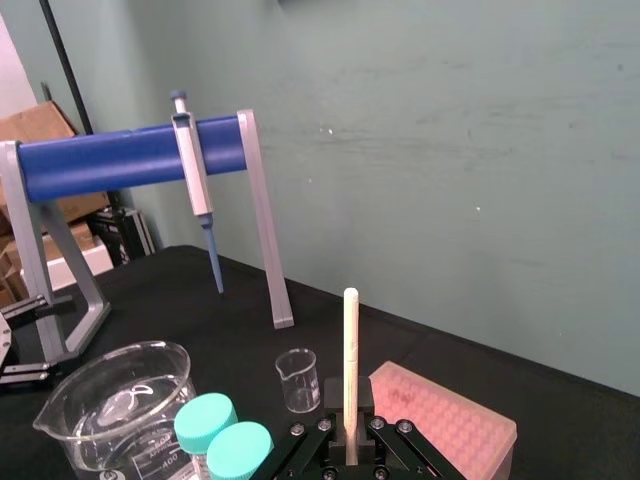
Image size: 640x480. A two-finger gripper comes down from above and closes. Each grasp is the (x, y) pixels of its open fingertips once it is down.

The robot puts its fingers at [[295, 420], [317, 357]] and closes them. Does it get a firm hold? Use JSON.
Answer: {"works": true}

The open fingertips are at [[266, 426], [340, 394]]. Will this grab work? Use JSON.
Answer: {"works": false, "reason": "slips"}

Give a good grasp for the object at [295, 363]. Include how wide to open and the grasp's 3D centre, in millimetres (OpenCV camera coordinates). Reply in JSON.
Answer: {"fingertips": [[269, 391], [329, 377]], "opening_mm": 61, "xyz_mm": [-24, 138, 390]}

